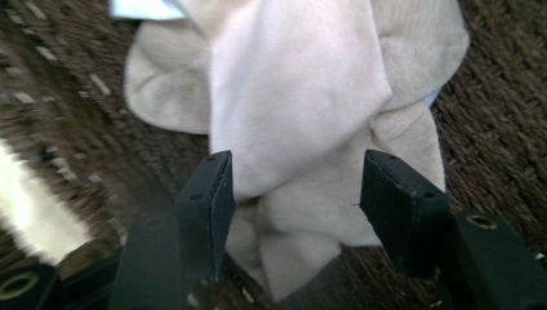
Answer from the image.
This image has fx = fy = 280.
which one closer to camera, pixel 487,141 or pixel 97,240? pixel 97,240
the depth at pixel 227,58? No need to be exact. Spell it out. five inches
How far does pixel 287,279 lie from the point of view of this shot? No need to be exact. Spell it out. five inches
How far does the camera sit from pixel 533,142? No need to be exact. Spell it out. six inches
Length of the straight line joining pixel 533,142 and pixel 271,138? No need to be exact. Spell it out. five inches
Does the beige cloth near 303,97 fall at a range of less than 8 inches from the camera? yes
How far does pixel 271,138 lie from the point of view of this shot? No need to be exact. Spell it out. five inches
Please compute the straight-line distance between the beige cloth near 303,97 and pixel 97,240. No need to be exact. Spell it out. four inches
